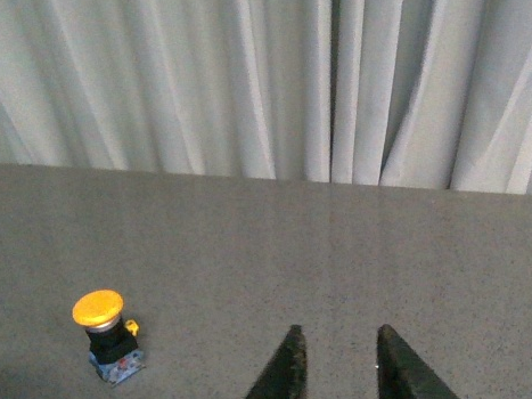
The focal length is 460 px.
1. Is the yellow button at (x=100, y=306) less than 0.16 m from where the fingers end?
Nope.
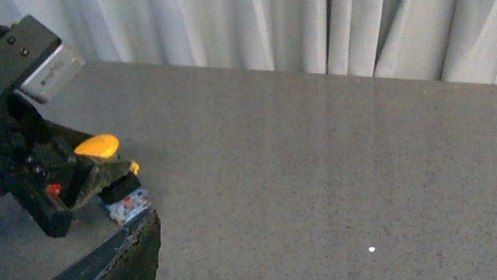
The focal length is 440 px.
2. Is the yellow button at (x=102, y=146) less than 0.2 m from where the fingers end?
Nope.
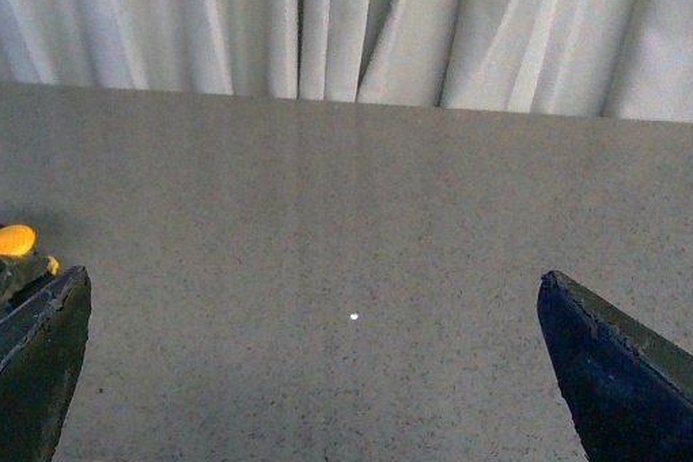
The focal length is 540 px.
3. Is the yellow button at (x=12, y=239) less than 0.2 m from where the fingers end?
Nope.
